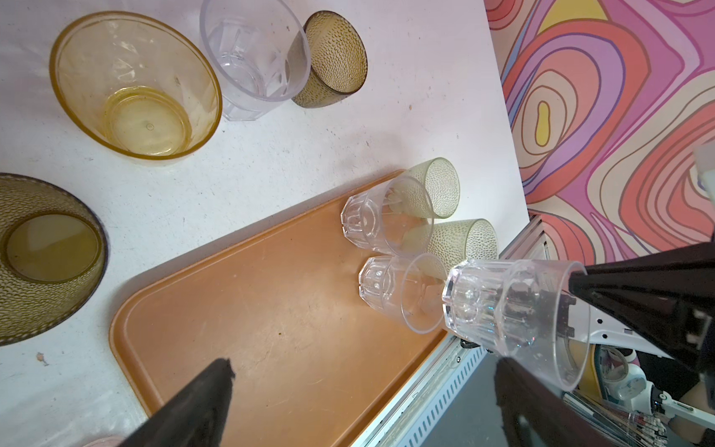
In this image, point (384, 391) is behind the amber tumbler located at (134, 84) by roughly 16.4 centimetres.
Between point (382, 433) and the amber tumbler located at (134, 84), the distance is 46.3 centimetres.
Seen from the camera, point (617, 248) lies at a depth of 61.5 centimetres.
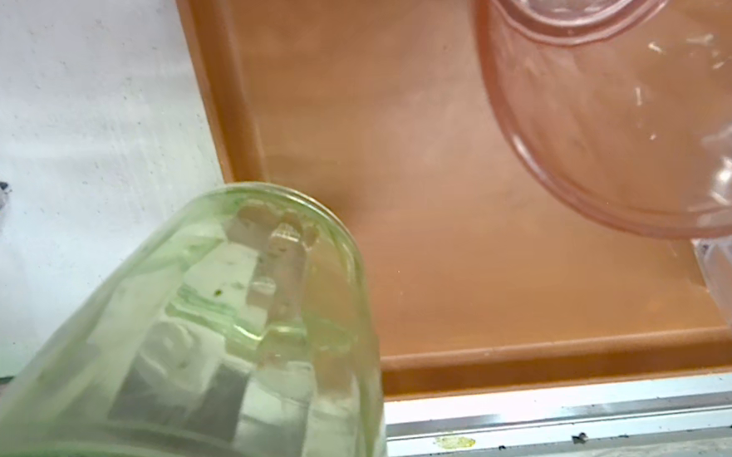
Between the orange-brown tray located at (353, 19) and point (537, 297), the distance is 10.8 centimetres.
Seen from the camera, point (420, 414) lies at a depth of 22.4 centimetres.
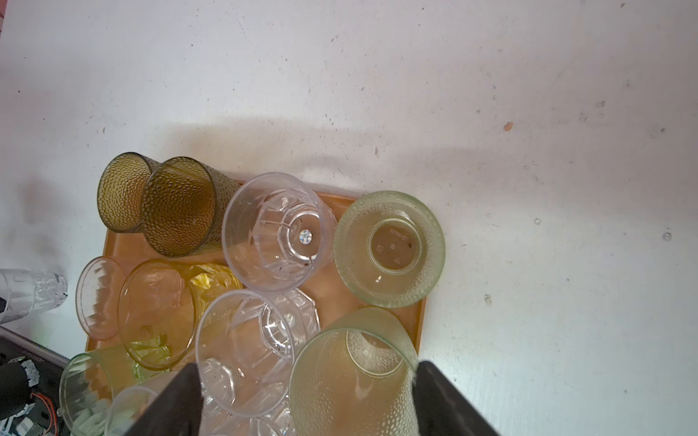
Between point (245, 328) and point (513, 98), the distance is 30.4 centimetres.
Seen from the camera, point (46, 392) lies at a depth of 36.0 centimetres.
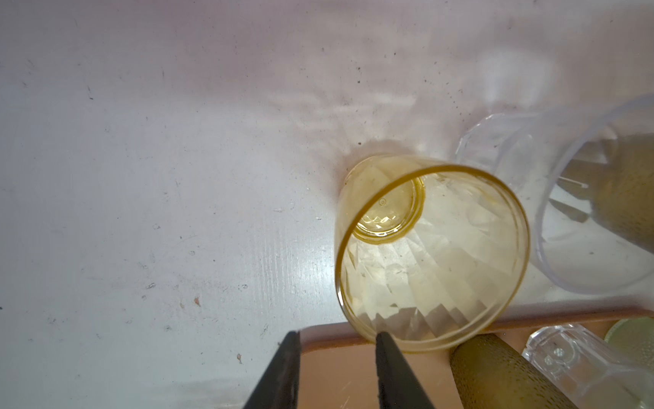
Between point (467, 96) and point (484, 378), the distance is 20.3 centimetres.
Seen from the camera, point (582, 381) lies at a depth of 20.3 centimetres.
